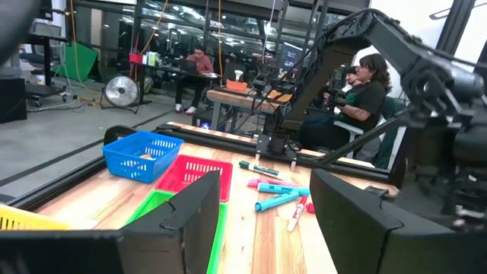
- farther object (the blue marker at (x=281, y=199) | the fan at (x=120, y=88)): fan
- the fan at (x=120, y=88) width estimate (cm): 48.6
